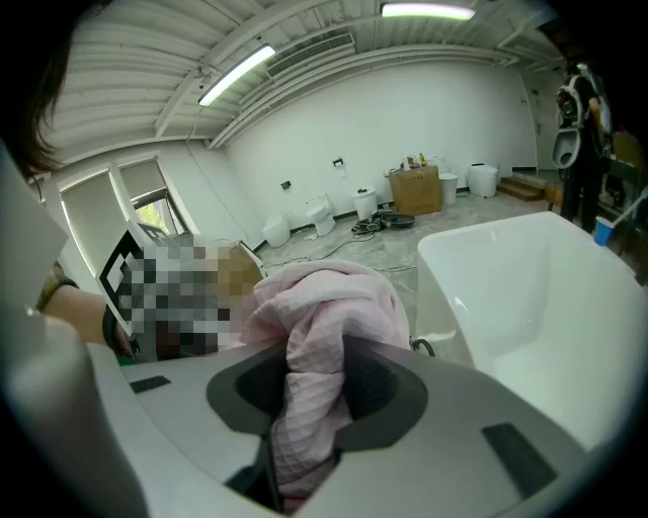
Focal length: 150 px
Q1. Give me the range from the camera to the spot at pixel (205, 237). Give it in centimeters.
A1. About 211.4 cm from the camera.

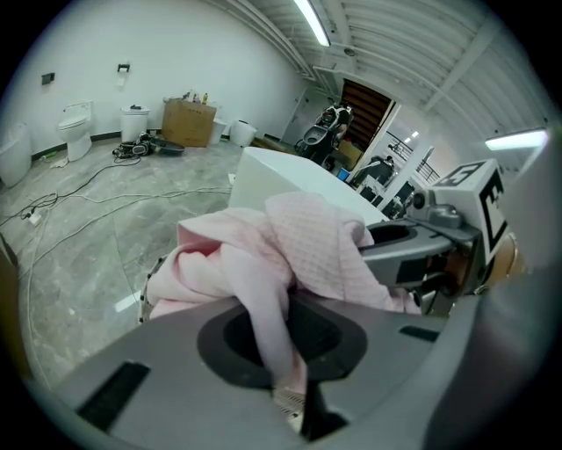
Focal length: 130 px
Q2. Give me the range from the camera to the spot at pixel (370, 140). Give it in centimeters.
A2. About 324.8 cm from the camera.

